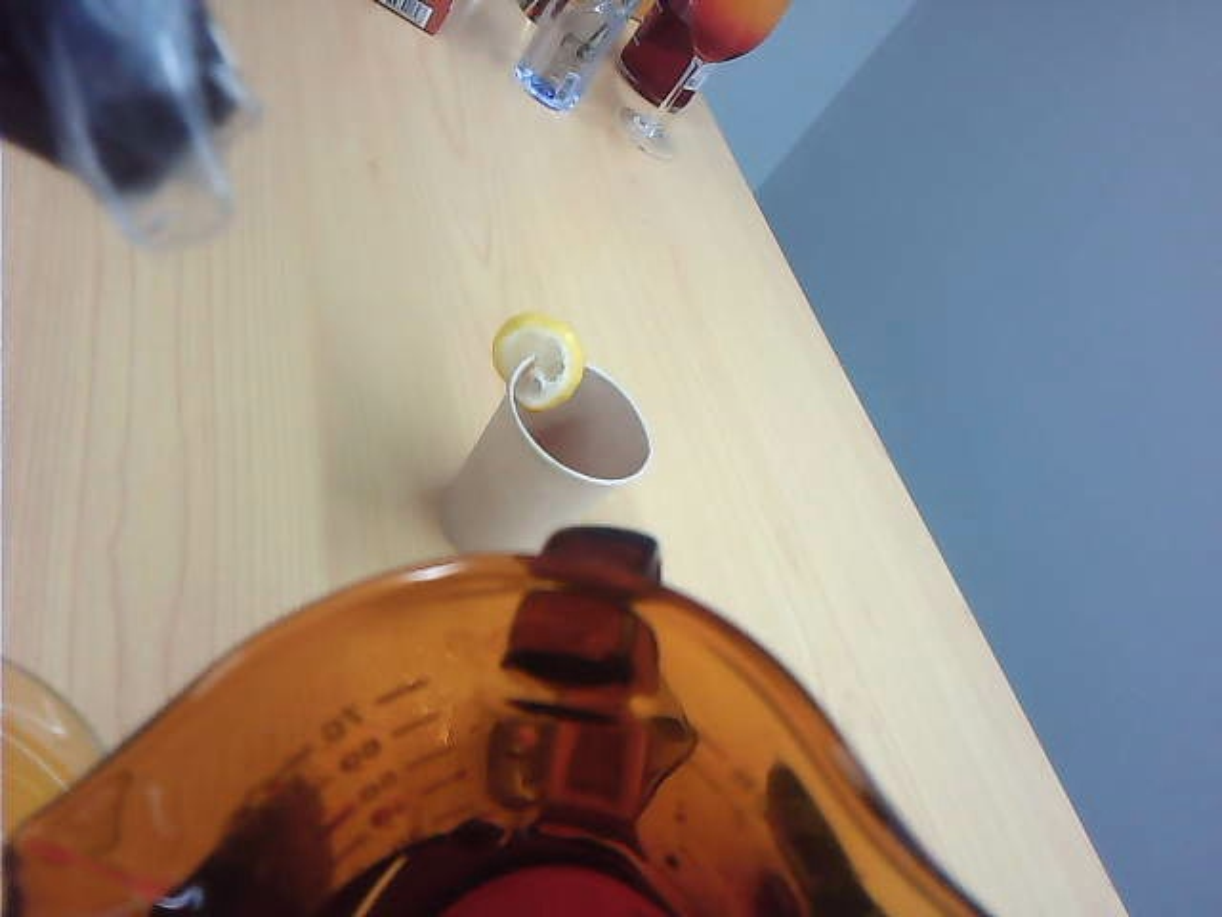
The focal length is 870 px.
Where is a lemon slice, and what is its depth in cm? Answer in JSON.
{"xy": [537, 339], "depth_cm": 39.0}
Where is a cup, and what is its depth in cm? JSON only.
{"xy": [541, 467], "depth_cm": 36.2}
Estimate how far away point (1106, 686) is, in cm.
157.5
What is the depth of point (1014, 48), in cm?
194.2
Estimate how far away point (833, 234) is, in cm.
230.1
